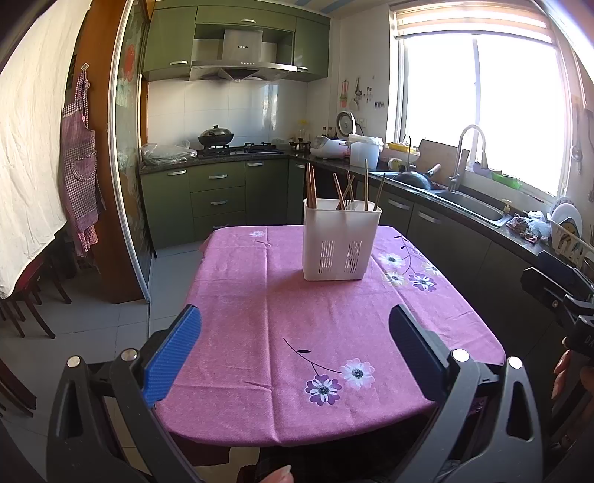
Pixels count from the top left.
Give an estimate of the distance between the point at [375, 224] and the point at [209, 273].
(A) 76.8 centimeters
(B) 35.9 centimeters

(B)

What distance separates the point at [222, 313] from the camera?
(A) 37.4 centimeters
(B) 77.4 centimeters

(A)

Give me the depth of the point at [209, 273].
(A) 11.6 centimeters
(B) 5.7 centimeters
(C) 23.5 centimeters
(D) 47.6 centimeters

(D)

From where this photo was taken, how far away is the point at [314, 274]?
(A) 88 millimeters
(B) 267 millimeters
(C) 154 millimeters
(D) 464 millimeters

(D)

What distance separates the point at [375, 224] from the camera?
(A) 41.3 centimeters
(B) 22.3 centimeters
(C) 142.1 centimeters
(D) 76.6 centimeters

(A)

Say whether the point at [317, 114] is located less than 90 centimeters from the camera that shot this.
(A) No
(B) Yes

(A)

